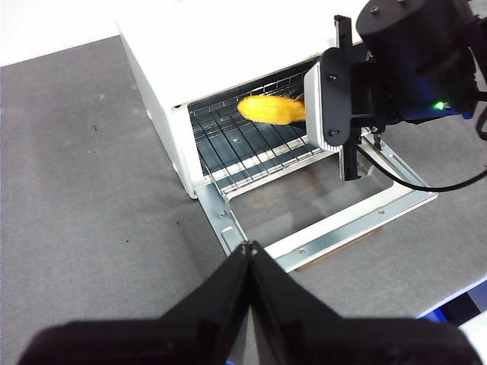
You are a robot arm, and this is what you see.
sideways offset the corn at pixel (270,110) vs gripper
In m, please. Right by 0.021 meters.
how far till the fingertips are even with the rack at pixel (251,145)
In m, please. About 0.389 meters.
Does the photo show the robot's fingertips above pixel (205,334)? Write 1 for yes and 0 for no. 1.
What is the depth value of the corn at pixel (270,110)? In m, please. About 0.362 meters.
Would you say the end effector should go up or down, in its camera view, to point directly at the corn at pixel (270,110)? Up.
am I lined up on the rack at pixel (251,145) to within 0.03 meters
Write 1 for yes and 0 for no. 0
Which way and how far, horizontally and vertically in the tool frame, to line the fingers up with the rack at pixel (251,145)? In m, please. Right by 0.002 meters and down by 0.055 meters.
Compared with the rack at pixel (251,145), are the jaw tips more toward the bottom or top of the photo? Bottom.
